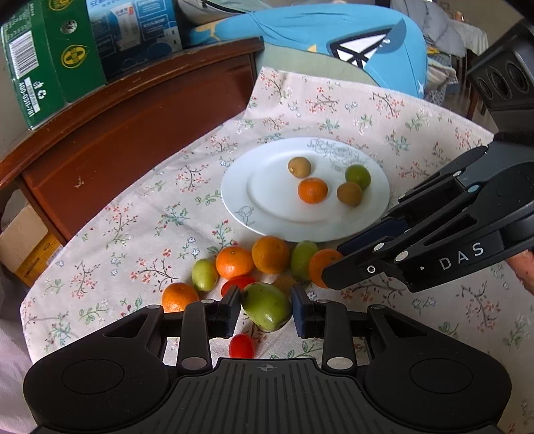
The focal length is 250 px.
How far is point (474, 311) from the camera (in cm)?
15.9
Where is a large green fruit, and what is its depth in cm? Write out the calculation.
Location: (267, 309)
Endpoints: (246, 285), (285, 324)
Apparent size = √((285 − 246)² + (324 − 285)²) = 55 px
True size ≈ 3.4 cm
Distance = focal length × true size / apparent size = 250 × 3.4 / 55 = 15.5 cm
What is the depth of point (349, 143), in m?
0.368
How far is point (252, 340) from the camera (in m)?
0.173
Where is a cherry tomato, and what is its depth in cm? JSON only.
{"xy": [242, 347], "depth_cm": 16.5}
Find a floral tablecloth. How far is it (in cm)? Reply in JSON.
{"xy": [140, 234], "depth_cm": 27.4}
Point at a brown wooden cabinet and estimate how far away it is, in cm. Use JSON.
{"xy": [132, 109], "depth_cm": 27.3}
